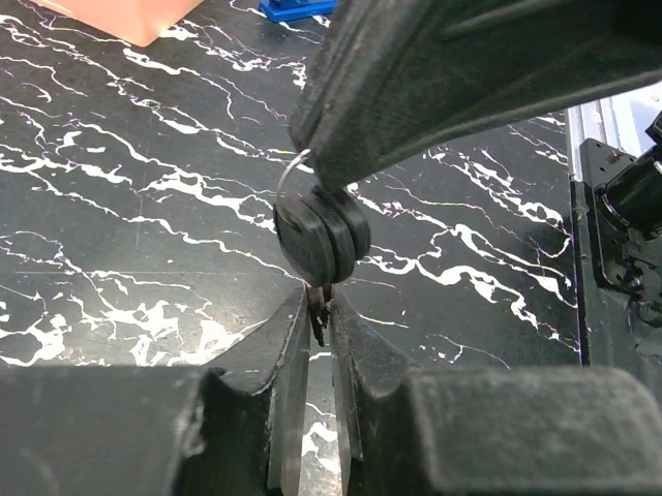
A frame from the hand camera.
Please tell me whether the spot at pixel [559, 20] or the spot at pixel [149, 175] is farther from the camera.
=> spot at pixel [149, 175]
Please tell me whether the spot at pixel [21, 27] or the spot at pixel [455, 34] is farther from the camera.
=> spot at pixel [21, 27]
Please tell me whether the spot at pixel [24, 411] or the spot at pixel [16, 195] is farther from the camera.
=> spot at pixel [16, 195]
What's the camera depth reading for the spot at pixel [437, 205] (millimeters)? Number only.
=> 336
